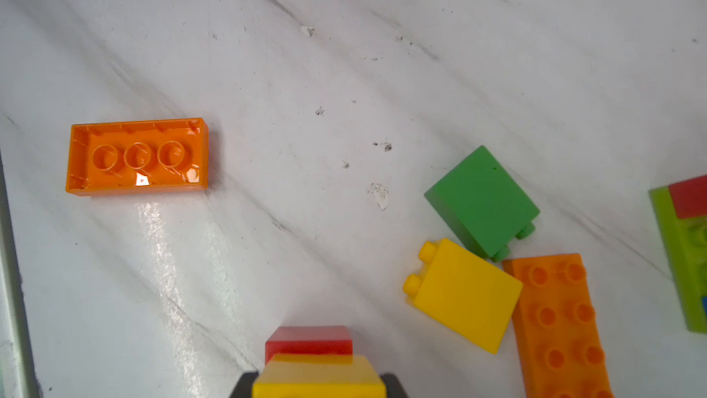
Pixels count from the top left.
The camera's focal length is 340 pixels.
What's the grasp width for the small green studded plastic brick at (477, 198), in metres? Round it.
0.03 m.

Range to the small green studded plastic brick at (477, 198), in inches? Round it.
6 in.

